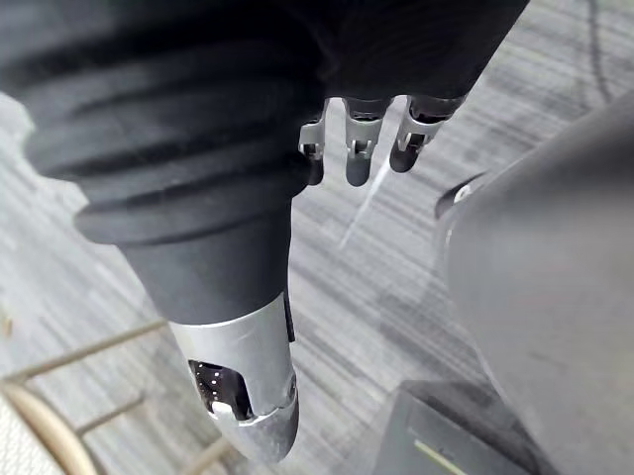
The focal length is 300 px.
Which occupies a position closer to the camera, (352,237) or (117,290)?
(352,237)

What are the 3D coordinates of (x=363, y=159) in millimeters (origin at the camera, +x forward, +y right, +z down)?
(185, 33, -57)

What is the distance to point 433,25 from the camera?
0.07m

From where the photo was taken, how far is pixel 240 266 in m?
0.06

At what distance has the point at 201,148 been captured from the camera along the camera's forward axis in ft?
0.16

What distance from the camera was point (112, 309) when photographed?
1.04 meters

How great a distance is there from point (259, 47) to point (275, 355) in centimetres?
6.7

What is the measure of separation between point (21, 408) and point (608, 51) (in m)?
1.13

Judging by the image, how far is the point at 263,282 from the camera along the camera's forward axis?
0.07 meters

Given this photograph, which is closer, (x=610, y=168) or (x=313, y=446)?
(x=610, y=168)

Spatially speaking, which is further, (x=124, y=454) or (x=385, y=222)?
(x=124, y=454)

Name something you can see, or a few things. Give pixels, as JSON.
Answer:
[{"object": "chair legs", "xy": [79, 356]}]

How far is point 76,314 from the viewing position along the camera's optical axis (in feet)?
3.73

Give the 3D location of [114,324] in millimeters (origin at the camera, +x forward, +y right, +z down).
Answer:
(1049, -687, 258)

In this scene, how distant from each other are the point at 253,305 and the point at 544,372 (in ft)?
0.43

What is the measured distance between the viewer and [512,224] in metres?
0.13

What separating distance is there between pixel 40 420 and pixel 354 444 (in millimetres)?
633

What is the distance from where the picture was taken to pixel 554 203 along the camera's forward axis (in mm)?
111
